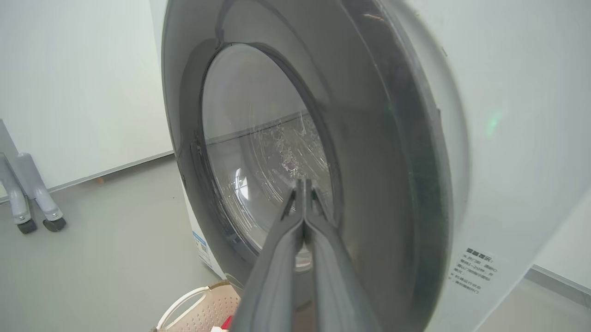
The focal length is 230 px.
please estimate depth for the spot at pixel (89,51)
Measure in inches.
26.5in
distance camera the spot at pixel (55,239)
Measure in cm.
76.5cm
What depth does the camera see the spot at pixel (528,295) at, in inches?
24.4in
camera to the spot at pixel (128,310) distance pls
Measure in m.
0.568m
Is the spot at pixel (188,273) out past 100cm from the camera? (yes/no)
No
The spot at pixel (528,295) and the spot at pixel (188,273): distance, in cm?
101.0cm
